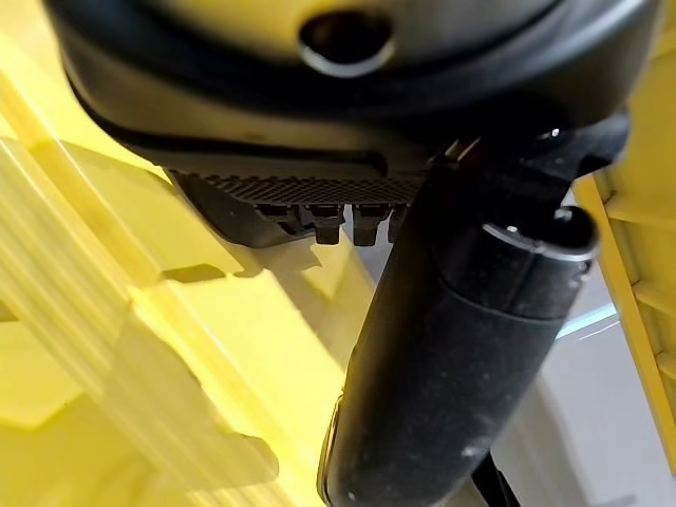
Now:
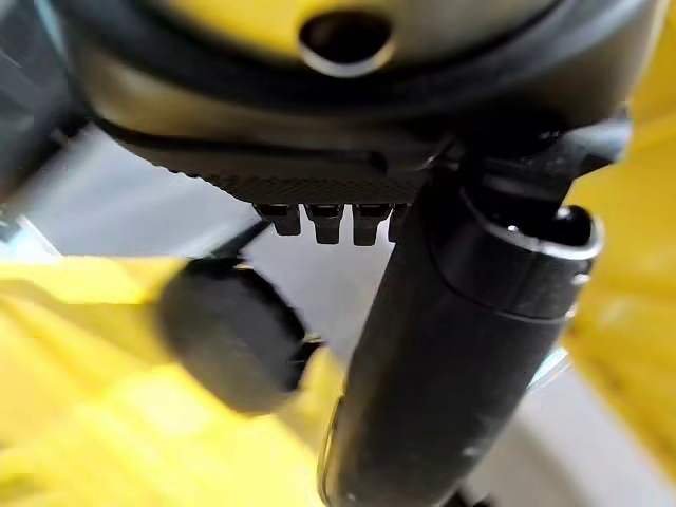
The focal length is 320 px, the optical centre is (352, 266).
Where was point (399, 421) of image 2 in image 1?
on the gripper
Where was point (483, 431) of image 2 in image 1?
on the gripper
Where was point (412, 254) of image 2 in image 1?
on the gripper
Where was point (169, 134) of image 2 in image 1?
on the gripper
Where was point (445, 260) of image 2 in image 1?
on the gripper
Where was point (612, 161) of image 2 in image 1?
on the gripper
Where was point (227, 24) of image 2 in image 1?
on the gripper
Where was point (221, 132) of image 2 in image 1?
on the gripper
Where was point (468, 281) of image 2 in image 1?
on the gripper
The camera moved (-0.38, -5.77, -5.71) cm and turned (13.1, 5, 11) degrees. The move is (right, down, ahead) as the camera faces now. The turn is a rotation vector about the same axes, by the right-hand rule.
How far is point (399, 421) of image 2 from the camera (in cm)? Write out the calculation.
Match in image 1: it moves with the camera, so can't triangulate
Depth ≈ 7.3 cm
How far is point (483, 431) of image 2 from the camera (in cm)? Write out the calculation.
Match in image 1: it moves with the camera, so can't triangulate
Depth ≈ 6.9 cm
